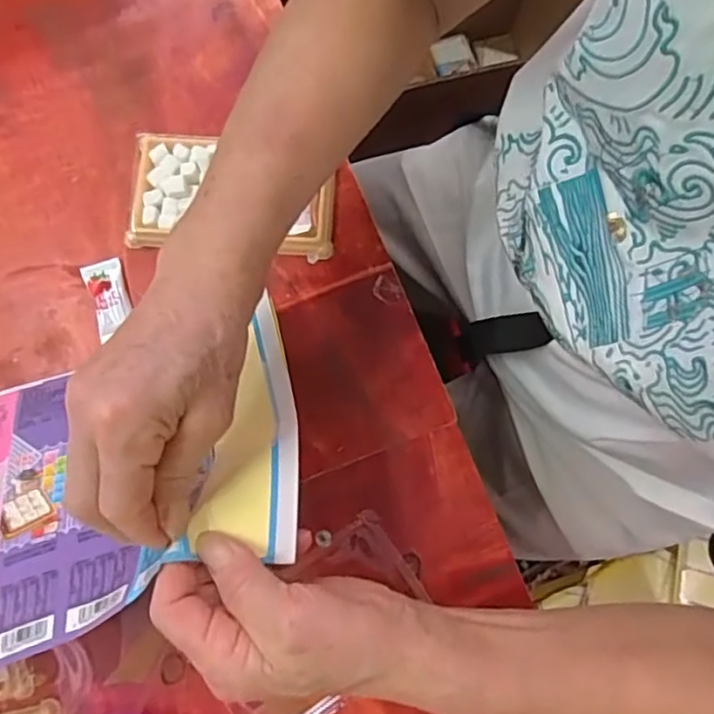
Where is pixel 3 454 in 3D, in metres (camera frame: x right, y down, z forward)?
(-0.210, 0.058, 0.365)

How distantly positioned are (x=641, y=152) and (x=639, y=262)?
52mm

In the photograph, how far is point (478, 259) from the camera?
490 millimetres

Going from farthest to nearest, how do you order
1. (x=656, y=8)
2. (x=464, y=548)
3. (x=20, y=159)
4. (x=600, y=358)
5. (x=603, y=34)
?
(x=20, y=159) > (x=464, y=548) > (x=600, y=358) > (x=603, y=34) > (x=656, y=8)

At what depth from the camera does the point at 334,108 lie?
11.86 inches

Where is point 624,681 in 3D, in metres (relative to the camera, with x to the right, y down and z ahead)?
(0.117, 0.143, 0.287)

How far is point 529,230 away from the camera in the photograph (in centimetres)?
34.6

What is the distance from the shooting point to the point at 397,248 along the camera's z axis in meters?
0.582

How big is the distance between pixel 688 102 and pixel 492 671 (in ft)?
0.784

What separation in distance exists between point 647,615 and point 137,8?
511 millimetres

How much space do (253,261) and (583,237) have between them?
6.56 inches

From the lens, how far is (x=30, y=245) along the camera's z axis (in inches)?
16.75

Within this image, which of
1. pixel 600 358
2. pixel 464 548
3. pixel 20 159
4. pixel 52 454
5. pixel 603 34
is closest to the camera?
pixel 603 34

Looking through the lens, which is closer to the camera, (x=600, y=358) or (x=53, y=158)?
(x=600, y=358)

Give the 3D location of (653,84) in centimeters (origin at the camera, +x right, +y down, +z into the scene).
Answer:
(11.1, -10.3, 24.6)

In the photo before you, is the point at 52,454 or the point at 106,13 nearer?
the point at 52,454

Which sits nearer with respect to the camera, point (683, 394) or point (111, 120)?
point (683, 394)

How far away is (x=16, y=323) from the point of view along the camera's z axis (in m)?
0.419

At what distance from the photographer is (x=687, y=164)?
25.9 centimetres

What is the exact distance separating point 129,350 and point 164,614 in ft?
0.363

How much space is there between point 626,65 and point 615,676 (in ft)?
0.838

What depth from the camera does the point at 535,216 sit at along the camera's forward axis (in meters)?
0.340

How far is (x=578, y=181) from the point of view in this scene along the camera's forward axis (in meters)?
0.325
